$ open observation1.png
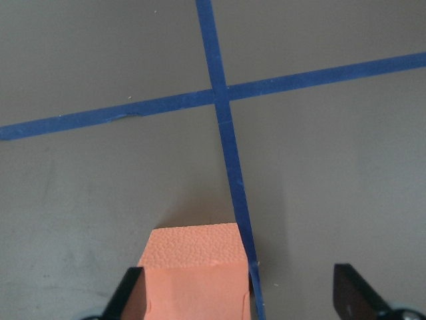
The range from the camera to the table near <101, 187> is 210 millimeters.
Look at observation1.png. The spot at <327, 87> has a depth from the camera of 205 millimeters.
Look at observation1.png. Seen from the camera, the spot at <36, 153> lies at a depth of 206 millimeters.
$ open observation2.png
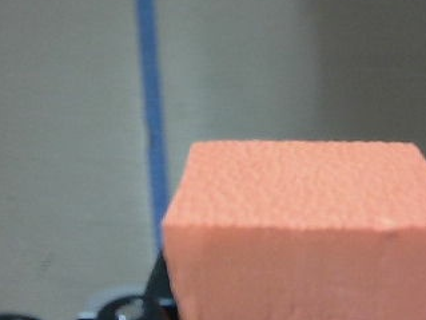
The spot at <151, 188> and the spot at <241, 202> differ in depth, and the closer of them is the spot at <241, 202>.
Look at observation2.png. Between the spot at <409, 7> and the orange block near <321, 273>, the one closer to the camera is the orange block near <321, 273>.
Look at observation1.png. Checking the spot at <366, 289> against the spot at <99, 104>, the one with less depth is the spot at <366, 289>.
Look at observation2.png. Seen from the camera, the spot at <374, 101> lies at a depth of 307 millimeters.
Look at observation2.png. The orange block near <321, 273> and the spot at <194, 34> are 213 millimeters apart.
